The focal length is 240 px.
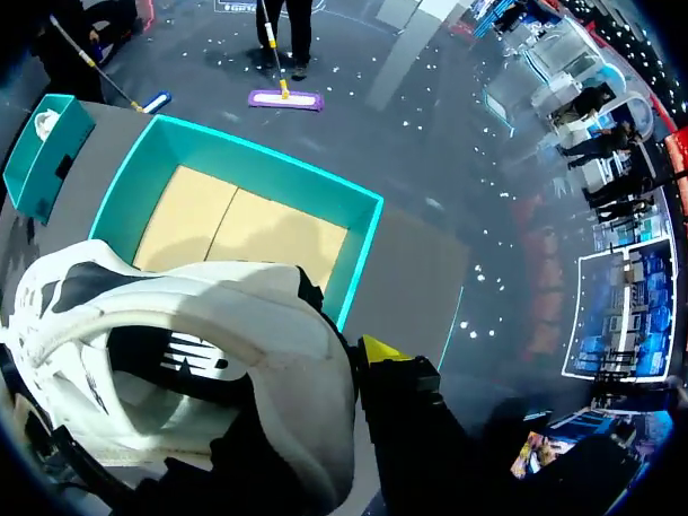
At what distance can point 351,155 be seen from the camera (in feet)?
1.505

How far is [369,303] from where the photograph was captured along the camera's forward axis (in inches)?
16.59

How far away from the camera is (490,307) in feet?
1.651

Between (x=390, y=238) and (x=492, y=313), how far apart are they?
335 millimetres

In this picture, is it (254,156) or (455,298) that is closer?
(254,156)

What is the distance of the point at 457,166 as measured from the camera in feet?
1.767

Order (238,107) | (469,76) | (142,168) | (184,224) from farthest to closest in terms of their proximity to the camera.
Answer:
1. (469,76)
2. (238,107)
3. (184,224)
4. (142,168)

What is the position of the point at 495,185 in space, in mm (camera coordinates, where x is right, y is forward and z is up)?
(446, 577, 208)

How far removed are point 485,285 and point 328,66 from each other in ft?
2.282

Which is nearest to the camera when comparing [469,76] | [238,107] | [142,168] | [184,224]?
[142,168]

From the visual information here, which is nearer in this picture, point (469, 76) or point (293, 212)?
point (293, 212)

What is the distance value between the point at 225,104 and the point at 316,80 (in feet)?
0.753

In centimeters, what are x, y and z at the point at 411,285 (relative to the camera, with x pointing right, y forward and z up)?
(13.0, 44.9, -5.3)

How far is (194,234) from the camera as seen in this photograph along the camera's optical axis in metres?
0.348

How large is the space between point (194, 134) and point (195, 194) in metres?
0.128

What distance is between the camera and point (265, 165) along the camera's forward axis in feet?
0.953

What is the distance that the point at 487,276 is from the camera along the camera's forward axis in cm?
51.3

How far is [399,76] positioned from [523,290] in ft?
2.409

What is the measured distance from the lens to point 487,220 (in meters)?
0.540

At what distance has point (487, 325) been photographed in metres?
0.495

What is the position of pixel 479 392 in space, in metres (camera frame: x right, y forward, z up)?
(0.347, 0.468, -0.344)

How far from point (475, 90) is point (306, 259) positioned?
2.998 ft
